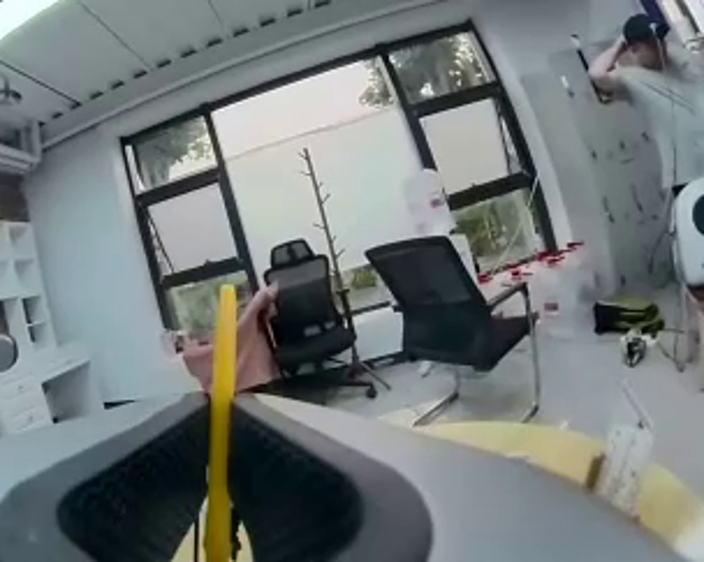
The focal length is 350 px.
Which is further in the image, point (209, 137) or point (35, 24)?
point (209, 137)

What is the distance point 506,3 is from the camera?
271.9cm

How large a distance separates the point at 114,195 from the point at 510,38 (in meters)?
3.85

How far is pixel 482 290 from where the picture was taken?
2565 millimetres

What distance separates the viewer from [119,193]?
257.6cm

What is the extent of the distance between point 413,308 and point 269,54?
233.3 centimetres

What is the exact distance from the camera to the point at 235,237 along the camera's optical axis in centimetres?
298.5

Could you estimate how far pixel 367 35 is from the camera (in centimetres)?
264.3

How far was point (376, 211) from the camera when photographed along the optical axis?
309.1cm

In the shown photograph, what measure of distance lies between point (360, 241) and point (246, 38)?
199.4 centimetres

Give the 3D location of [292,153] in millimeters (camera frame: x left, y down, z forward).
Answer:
(479, -1128, 2980)

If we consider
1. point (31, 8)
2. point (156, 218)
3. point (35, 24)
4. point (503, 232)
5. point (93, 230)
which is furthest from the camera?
point (503, 232)

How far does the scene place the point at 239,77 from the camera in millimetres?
2576

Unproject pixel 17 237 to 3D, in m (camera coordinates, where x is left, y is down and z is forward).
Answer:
(2.901, -0.310, 2.132)

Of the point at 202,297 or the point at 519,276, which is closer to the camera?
the point at 519,276

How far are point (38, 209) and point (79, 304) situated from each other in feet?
3.66

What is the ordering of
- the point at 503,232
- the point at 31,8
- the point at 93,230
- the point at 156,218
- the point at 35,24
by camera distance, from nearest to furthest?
1. the point at 31,8
2. the point at 35,24
3. the point at 93,230
4. the point at 156,218
5. the point at 503,232

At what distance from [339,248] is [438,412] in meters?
1.58

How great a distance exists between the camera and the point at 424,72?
2.97m

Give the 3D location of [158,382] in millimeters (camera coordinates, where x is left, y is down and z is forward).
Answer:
(1644, 975, 2776)

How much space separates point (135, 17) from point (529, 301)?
9.569 feet

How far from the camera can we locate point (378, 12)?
2507 mm

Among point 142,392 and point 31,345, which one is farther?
point 142,392
